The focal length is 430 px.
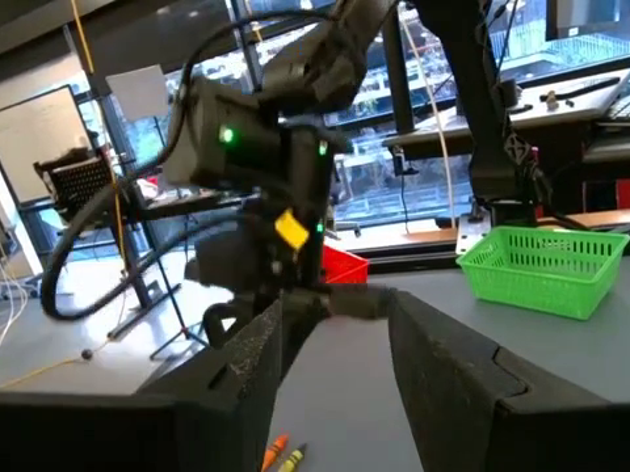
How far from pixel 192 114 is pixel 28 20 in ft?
13.355

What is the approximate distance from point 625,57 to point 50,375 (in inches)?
153.62

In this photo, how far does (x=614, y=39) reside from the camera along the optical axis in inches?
105.22

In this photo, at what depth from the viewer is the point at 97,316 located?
9.893ft

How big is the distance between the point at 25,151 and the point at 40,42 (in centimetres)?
90.2

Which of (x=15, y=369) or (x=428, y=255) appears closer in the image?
(x=428, y=255)

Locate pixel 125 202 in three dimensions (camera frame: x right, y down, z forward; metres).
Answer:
(-1.022, -0.179, 2.217)

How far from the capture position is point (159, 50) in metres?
3.246

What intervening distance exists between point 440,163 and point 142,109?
2886mm

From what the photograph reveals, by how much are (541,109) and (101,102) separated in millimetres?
3426

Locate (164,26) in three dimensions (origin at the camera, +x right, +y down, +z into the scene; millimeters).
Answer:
(-1159, -1608, 3189)

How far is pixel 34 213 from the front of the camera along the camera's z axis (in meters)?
3.613

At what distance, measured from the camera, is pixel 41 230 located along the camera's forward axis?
3.662 meters

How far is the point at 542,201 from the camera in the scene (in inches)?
23.08

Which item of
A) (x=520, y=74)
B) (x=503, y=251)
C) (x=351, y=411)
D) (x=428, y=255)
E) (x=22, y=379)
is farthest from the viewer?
(x=520, y=74)

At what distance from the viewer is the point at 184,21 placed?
3.163 meters

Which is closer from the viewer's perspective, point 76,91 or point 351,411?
point 351,411

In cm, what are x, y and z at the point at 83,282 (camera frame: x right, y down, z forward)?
(-202.9, 40.9, 356.7)

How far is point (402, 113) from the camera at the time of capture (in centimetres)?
110.0

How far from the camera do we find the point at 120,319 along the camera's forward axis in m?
2.871

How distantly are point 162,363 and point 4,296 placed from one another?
2.358m

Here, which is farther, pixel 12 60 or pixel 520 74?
pixel 12 60

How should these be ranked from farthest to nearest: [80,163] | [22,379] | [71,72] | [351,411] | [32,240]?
[32,240] > [71,72] > [22,379] > [80,163] > [351,411]
